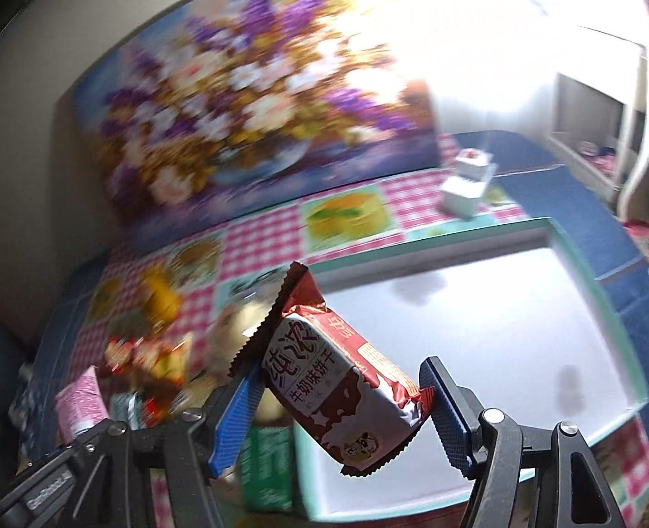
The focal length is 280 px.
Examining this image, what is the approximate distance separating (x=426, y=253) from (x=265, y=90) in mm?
320

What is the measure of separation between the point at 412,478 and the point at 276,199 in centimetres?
41.1

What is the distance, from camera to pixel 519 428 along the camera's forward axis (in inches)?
2.18

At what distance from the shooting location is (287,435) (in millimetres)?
179

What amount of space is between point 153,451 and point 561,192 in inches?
20.00

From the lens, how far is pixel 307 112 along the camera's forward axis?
36.7 centimetres

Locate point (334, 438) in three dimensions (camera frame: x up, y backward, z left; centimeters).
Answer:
(-6.3, -8.6, -0.3)

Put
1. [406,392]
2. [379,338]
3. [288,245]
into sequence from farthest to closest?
1. [288,245]
2. [379,338]
3. [406,392]

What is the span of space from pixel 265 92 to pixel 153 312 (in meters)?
0.34

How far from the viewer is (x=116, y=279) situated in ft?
1.51

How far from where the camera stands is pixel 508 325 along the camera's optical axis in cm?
21.0

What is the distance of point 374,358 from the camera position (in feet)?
0.30

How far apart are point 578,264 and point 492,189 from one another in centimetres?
17.9

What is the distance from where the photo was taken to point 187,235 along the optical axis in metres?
0.47

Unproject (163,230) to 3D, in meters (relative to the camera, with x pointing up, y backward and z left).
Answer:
(0.066, -0.458, 0.300)

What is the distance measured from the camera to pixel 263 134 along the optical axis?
0.38 meters

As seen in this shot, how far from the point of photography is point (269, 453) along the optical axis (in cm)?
17.3

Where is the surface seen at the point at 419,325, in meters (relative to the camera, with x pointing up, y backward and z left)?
(-0.055, -0.238, -0.086)

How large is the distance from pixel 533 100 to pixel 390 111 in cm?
38.5

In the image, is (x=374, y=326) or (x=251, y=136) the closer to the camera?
(x=374, y=326)

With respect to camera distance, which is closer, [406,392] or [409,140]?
[406,392]

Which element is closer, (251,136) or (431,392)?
(431,392)

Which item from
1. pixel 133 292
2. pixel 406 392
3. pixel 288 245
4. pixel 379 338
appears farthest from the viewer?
pixel 133 292
